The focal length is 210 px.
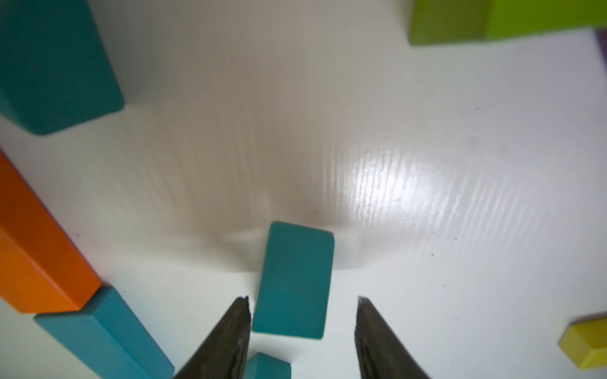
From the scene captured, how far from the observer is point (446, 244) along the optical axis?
3.98 inches

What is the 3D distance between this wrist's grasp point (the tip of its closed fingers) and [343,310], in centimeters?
4.3

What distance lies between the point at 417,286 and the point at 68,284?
168mm

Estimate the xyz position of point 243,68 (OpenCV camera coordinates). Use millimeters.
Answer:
(-18, -34, 64)

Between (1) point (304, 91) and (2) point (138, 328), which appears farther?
(2) point (138, 328)

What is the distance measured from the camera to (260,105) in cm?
6.9

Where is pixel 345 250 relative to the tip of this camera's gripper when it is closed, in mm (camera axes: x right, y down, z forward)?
(20, -22, 6)

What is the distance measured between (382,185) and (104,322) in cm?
14.8

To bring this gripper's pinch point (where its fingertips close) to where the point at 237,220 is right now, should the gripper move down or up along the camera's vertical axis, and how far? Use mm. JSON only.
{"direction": "up", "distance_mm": 37}

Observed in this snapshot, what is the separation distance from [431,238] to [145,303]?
15.5 centimetres

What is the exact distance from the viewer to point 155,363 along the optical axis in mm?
138

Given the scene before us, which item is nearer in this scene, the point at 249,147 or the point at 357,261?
the point at 249,147

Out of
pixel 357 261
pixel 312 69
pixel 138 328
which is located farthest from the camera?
pixel 138 328

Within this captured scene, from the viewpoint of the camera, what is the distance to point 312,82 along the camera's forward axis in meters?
0.066

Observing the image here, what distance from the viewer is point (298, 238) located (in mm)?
91

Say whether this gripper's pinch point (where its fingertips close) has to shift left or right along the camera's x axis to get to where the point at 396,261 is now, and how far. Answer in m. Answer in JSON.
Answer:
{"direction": "right", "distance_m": 0.047}

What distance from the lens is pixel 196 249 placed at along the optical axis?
99 millimetres

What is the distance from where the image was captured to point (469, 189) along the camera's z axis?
0.086m

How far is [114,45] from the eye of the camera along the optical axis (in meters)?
0.061

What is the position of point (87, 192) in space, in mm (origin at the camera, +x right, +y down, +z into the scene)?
(-86, 1, 84)

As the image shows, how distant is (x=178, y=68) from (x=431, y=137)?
8.6 cm

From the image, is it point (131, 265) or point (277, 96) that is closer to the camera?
point (277, 96)

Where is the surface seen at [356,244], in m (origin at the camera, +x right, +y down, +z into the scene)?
(0.025, 0.025, 0.100)

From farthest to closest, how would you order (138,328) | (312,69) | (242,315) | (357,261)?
1. (138,328)
2. (357,261)
3. (242,315)
4. (312,69)

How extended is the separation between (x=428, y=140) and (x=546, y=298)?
0.432ft

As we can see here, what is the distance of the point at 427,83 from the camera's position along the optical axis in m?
0.067
